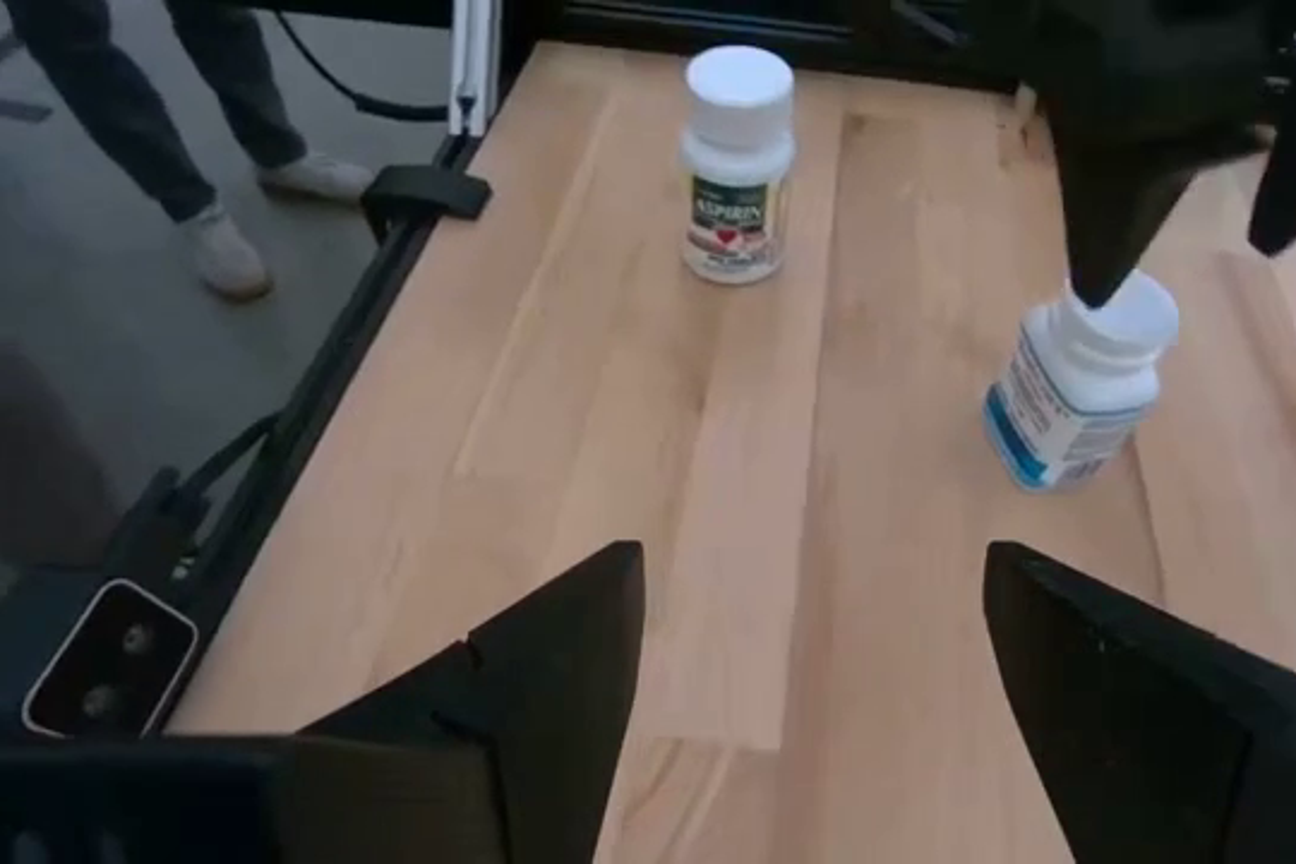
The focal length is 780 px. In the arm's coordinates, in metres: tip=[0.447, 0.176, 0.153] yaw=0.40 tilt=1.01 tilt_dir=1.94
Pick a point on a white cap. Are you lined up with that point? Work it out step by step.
White cap: at (738, 75)
Going straight down, the gripper lands at: (765, 819)
Gap right in the image ≈ -0.013 m
Gap up in the image ≈ 0.253 m
Image right, in the arm's axes = (cos(yaw), sin(yaw)) = (cos(0.40), sin(0.40)) = (0.921, 0.389)
Image up, in the arm's axes = (-sin(yaw), cos(yaw)) = (-0.389, 0.921)
Move = gap right · image right + gap up · image up = -0.013 · (0.921, 0.389) + 0.253 · (-0.389, 0.921) = (-0.110, 0.228) m
New position = tip + move = (0.447, 0.176) + (-0.110, 0.228) = (0.337, 0.404) m
Length of the move = √((-0.110)² + 0.228²) = 0.253 m
Lined up (within 0.02 m)? 0.253 ≥ 0.02, so no
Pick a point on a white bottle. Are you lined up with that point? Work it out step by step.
White bottle: at (1074, 394)
Going straight down, the gripper lands at: (765, 819)
Gap right in the image ≈ 0.105 m
Gap up in the image ≈ 0.124 m
Image right, in the arm's axes = (cos(yaw), sin(yaw)) = (cos(0.40), sin(0.40)) = (0.921, 0.389)
Image up, in the arm's axes = (-sin(yaw), cos(yaw)) = (-0.389, 0.921)
Move = gap right · image right + gap up · image up = 0.105 · (0.921, 0.389) + 0.124 · (-0.389, 0.921) = (0.048, 0.155) m
New position = tip + move = (0.447, 0.176) + (0.048, 0.155) = (0.495, 0.331) m
Length of the move = √(0.048² + 0.155²) = 0.162 m
Lined up (within 0.02 m)? 0.162 ≥ 0.02, so no
